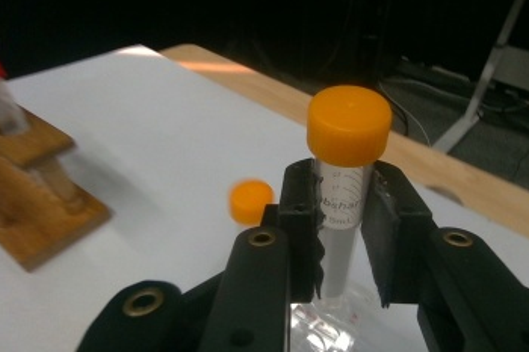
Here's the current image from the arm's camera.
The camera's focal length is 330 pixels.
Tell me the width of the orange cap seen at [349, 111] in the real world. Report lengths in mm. 16
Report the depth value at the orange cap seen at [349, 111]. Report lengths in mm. 65
